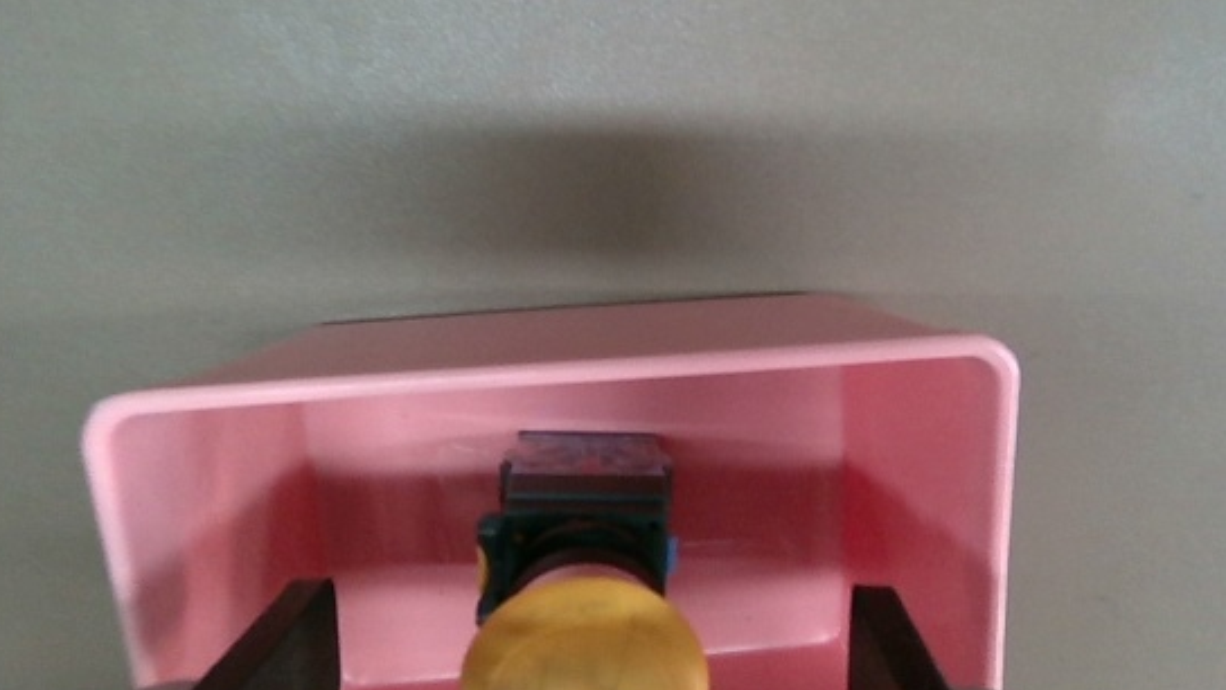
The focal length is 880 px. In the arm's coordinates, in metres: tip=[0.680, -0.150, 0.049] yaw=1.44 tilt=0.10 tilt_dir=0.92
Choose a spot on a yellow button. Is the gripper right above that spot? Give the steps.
Yellow button: pixel (587, 670)
Spot straight below the gripper: (601, 607)
Error right in the picture ≈ -0.003 m
Error up in the picture ≈ 0.009 m, after correcting for the viewing angle (in raw pixels, the point is below the landing spot)
Picture right, in the arm's axes = (cos(yaw), sin(yaw)) = (cos(1.44), sin(1.44)) = (0.130, 0.991)
Picture up, in the arm's axes = (-sin(yaw), cos(yaw)) = (-0.991, 0.130)
Move = error right × picture right + error up × picture up = -0.003 × (0.130, 0.991) + 0.009 × (-0.991, 0.130) = (-0.009, -0.002) m
New position = tip + move = (0.680, -0.150) + (-0.009, -0.002) = (0.671, -0.152) m
Distance to move = √((-0.009)² + (-0.002)²) = 0.009 m
Lined up (within 0.02 m)? 0.009 < 0.02, so yes
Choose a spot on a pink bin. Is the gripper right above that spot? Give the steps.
Pink bin: pixel (837, 434)
Spot straight below the gripper: (601, 607)
Error right in the picture ≈ 0.060 m
Error up in the picture ≈ 0.015 m
Picture right, in the arm's axes = (cos(yaw), sin(yaw)) = (cos(1.44), sin(1.44)) = (0.130, 0.991)
Picture up, in the arm's axes = (-sin(yaw), cos(yaw)) = (-0.991, 0.130)
Move = error right × picture right + error up × picture up = 0.060 × (0.130, 0.991) + 0.015 × (-0.991, 0.130) = (-0.007, 0.061) m
New position = tip + move = (0.680, -0.150) + (-0.007, 0.061) = (0.673, -0.089) m
Distance to move = √((-0.007)² + 0.061²) = 0.061 m
Lined up (within 0.02 m)? 0.061 ≥ 0.02, so no
